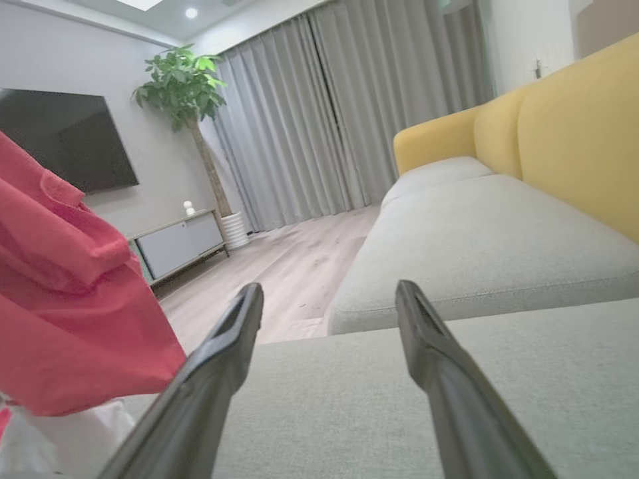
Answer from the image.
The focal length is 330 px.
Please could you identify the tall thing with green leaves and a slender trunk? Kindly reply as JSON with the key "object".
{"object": "potted plant"}
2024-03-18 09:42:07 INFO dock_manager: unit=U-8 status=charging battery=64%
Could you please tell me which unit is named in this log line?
U-8
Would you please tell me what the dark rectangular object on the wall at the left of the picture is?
A television
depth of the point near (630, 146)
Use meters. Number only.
0.56
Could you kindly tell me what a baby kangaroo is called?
A joey
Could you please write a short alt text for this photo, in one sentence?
A gripper reaches over a sofa in a bright living room.
